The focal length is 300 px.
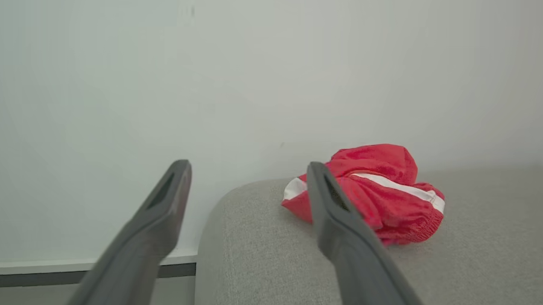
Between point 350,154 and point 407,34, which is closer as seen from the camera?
point 350,154

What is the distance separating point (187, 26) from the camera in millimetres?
491

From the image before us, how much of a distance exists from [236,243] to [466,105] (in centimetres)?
60.9

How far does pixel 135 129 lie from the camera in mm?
544

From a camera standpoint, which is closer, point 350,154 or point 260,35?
point 350,154

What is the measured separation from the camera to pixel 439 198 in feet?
1.032

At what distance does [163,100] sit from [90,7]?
0.186 metres

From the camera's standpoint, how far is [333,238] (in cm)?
8.3

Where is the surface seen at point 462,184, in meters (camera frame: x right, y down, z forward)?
(0.303, 0.051, 0.481)

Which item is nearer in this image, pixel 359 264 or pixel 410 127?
pixel 359 264

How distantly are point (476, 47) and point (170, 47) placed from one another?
61.4 cm

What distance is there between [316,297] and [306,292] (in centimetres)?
1.1

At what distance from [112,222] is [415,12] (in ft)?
2.453

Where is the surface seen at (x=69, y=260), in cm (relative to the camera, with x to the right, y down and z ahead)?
(-46.2, 24.7, 63.2)

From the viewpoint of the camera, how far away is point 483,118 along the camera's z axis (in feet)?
2.286

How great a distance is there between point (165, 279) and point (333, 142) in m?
0.515

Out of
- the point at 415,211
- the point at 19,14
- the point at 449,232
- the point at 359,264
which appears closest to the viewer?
the point at 359,264

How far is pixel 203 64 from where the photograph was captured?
0.522 metres

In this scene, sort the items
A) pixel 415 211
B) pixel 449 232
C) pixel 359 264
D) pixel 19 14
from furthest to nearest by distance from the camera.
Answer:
pixel 19 14, pixel 449 232, pixel 415 211, pixel 359 264

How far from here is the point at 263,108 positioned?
58.1cm

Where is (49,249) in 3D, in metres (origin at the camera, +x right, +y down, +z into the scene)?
(-0.496, 0.218, 0.610)

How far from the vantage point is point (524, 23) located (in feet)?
2.021

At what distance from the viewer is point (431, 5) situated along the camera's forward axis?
561 mm
